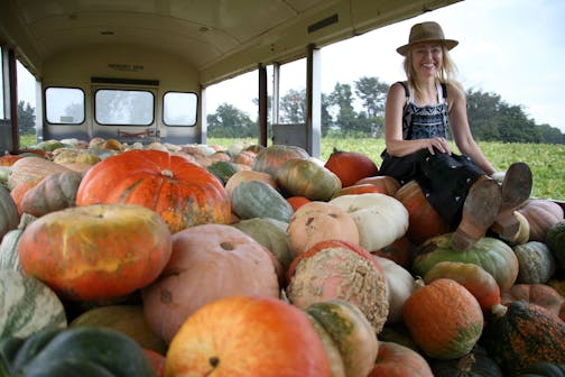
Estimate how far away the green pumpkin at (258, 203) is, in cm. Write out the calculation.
Edge pixels: (231, 206), (294, 211)
True span ≈ 25.1 cm
Apparent span = √((294 − 231)² + (211 − 206)²) = 63 px
Focal length ≈ 470 px
Depth = focal length × true span ÷ apparent span = 470 × 25.1 ÷ 63 = 187.3 cm
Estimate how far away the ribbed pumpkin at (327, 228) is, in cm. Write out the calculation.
Edge pixels: (287, 228), (358, 229)
True span ≈ 22.6 cm
Apparent span = √((358 − 287)² + (229 − 228)²) = 71 px
Depth = focal length × true span ÷ apparent span = 470 × 22.6 ÷ 71 = 149.6 cm
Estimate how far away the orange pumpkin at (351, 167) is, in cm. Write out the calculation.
Edge pixels: (325, 167), (377, 167)
True span ≈ 31.3 cm
Apparent span = 377 − 325 = 52 px
Depth = focal length × true span ÷ apparent span = 470 × 31.3 ÷ 52 = 282.9 cm
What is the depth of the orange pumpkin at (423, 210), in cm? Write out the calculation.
Edge pixels: (403, 185), (439, 235)
True span ≈ 28.8 cm
Apparent span = √((439 − 403)² + (235 − 185)²) = 62 px
Depth = focal length × true span ÷ apparent span = 470 × 28.8 ÷ 62 = 218.3 cm
